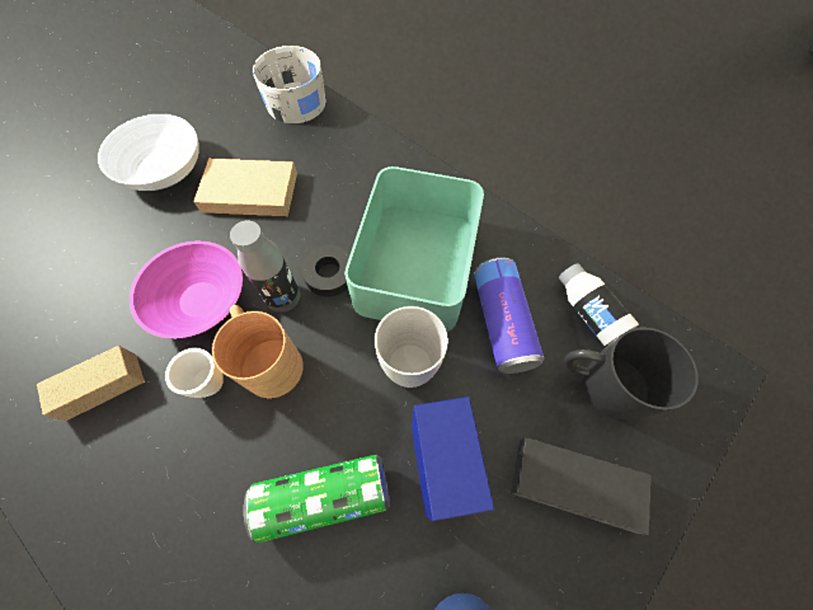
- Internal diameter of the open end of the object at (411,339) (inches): 3 inches
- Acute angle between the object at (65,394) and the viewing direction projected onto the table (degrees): 59°
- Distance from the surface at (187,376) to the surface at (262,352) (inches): 3 inches
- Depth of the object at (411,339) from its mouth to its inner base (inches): 3 inches
